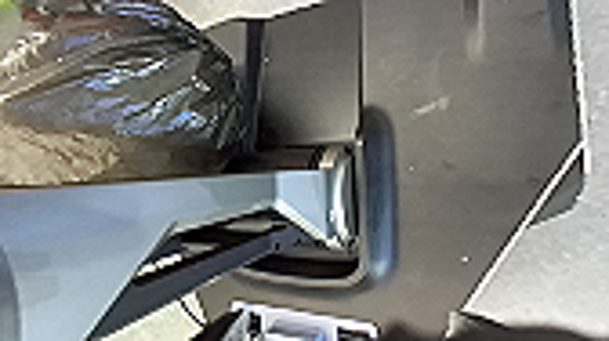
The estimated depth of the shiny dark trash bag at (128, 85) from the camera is 12.7 in.
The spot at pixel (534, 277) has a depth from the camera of 23.0 in.
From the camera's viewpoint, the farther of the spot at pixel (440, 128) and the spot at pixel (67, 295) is the spot at pixel (440, 128).
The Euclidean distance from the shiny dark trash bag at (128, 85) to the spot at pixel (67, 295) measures 9.6 in.
